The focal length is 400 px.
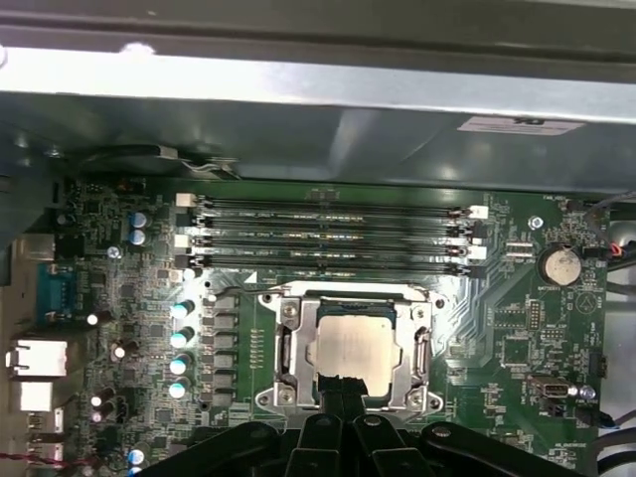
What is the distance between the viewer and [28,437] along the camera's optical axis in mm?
194

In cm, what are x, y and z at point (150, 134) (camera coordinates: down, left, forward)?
(-4.1, 6.1, 14.5)

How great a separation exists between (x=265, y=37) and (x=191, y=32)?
0.039 feet

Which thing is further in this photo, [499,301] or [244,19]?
[499,301]

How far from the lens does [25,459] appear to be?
0.630 ft

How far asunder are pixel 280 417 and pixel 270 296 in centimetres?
6.7

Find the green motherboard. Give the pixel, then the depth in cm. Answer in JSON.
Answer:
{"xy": [517, 339], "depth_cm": 22.0}

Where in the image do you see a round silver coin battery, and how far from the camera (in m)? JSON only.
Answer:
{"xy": [559, 266], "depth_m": 0.214}

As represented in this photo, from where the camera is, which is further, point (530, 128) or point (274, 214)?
point (274, 214)

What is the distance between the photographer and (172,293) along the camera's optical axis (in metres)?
0.212

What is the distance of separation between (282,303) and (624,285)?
208 mm

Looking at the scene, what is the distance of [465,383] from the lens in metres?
0.219

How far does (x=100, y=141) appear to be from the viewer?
0.484ft

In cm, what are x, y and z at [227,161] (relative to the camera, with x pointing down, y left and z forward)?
(-3.9, 4.2, 18.7)

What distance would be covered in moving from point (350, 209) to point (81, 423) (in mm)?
186

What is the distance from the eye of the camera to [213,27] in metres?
0.062

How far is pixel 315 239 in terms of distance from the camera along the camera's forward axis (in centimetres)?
21.3

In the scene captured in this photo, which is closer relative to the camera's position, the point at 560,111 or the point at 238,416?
the point at 560,111

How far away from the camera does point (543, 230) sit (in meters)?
0.219
